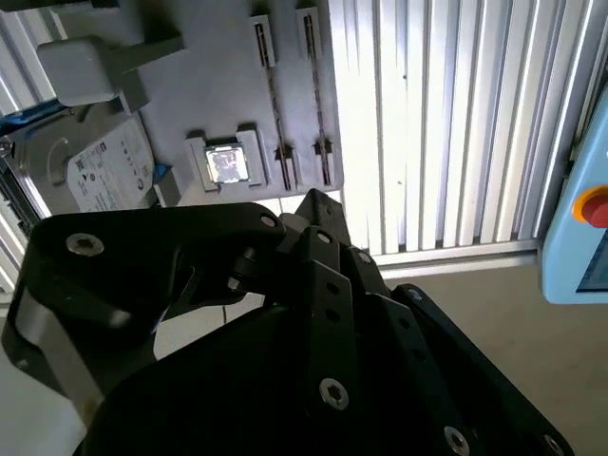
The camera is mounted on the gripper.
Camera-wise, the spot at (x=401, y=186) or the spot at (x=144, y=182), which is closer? The spot at (x=144, y=182)
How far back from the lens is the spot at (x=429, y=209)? 15.1 inches
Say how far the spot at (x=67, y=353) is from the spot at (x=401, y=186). 13.3 inches
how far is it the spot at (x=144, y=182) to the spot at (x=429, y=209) 10.7 inches
